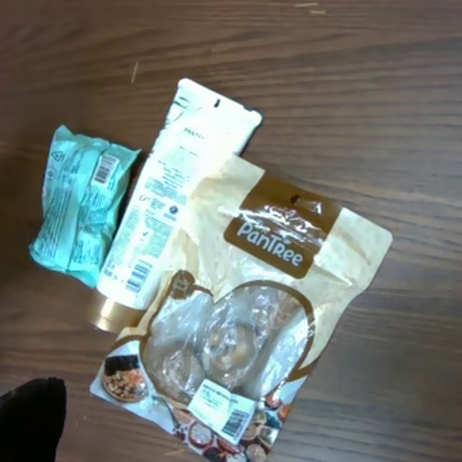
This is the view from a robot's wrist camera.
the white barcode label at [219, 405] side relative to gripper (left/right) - Left
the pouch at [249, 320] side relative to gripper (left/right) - Left
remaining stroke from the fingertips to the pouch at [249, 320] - 0.211 metres
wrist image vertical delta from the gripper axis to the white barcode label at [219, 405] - Down: 0.184 metres
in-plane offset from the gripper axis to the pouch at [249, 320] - Left: 0.020 metres / down: 0.123 metres
